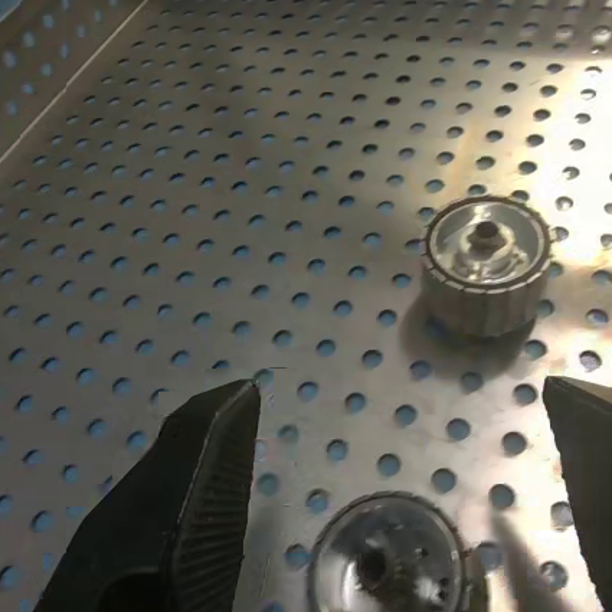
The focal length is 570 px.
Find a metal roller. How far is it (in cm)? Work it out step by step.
Pixel: (488, 244)
Endpoints: (486, 196), (486, 336)
Size in the image = 336 - 196 = 140 px
Physical size ≈ 4.0 cm
Distance from the camera = focal length · physical size / size in the image = 570 · 4.0 / 140 = 16.3 cm
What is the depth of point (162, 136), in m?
0.249
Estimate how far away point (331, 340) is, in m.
0.176
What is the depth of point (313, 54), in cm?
26.4
